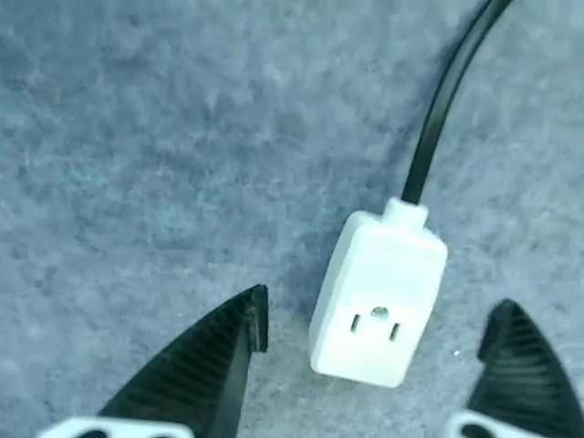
From the white outlet socket at (x=383, y=292) to the surface at (x=322, y=156) it is 4 cm.
The camera is separated from the white outlet socket at (x=383, y=292) by 12 cm.
From the look of it, the surface at (x=322, y=156) is 12 cm from the camera.
Of the surface at (x=305, y=22) and the surface at (x=176, y=422), the one in front from the camera's view is the surface at (x=176, y=422).
Between the surface at (x=11, y=56) and the surface at (x=504, y=357), the nearer to the camera turns out to be the surface at (x=504, y=357).
The picture puts the surface at (x=166, y=193) at a depth of 13 cm.
Along the camera's viewing axis, the surface at (x=497, y=275) is 14 cm out.
Taking depth into account, the surface at (x=11, y=56) and the surface at (x=305, y=22) are 8 cm apart.
